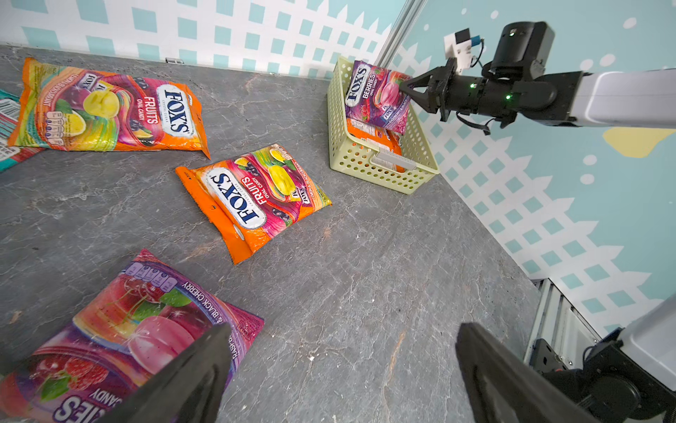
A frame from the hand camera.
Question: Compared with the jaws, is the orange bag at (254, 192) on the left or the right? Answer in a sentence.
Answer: For alignment with the orange bag at (254, 192), the direction of travel is left.

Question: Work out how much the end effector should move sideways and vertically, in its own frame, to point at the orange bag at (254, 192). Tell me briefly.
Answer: Move 0.116 meters left and 0.042 meters down.

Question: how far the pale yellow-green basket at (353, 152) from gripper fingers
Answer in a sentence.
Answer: The separation between the fingertips and the pale yellow-green basket at (353, 152) measures 0.336 meters.

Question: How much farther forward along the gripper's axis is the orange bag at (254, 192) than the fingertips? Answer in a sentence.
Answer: The axial distance from the jaws to the orange bag at (254, 192) is 0.229 meters.

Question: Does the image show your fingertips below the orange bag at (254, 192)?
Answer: Yes.

